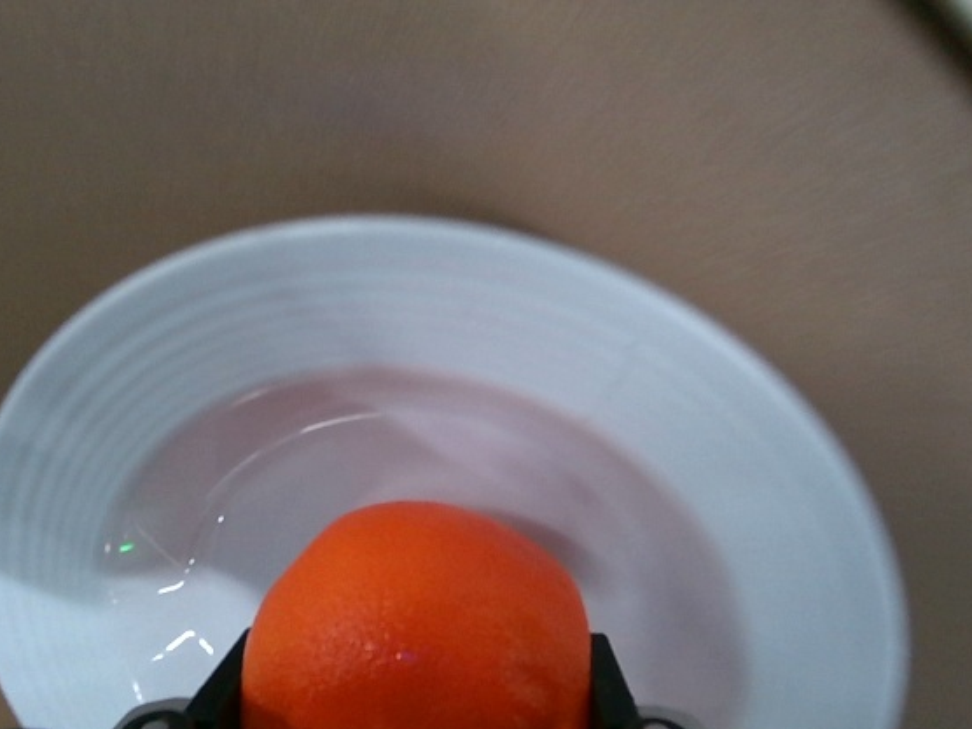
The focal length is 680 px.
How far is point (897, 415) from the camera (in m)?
0.150
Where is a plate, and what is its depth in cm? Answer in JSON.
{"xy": [282, 376], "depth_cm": 15.5}
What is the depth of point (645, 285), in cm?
14.5
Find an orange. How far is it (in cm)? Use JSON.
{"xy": [418, 659], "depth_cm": 11.6}
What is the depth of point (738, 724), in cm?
17.3
